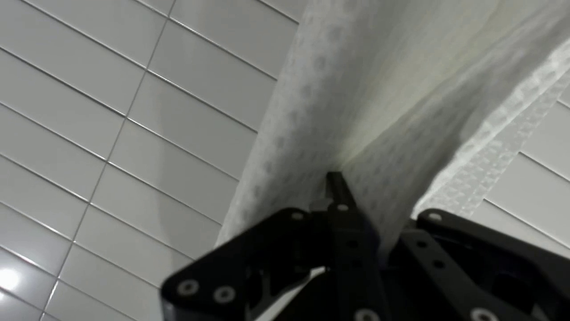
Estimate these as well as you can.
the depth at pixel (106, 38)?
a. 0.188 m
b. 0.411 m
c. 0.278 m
b
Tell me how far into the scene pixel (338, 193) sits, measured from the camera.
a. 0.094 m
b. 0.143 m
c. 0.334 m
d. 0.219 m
b
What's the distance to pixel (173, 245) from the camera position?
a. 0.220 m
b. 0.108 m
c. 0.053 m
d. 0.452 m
d
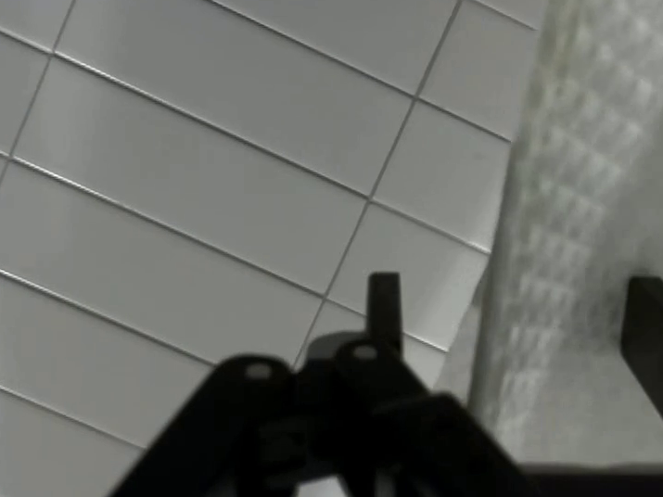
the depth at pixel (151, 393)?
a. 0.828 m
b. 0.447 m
b
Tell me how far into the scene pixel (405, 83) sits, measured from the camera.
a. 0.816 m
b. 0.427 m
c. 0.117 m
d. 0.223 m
b
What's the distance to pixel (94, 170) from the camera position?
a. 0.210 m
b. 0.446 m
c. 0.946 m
b
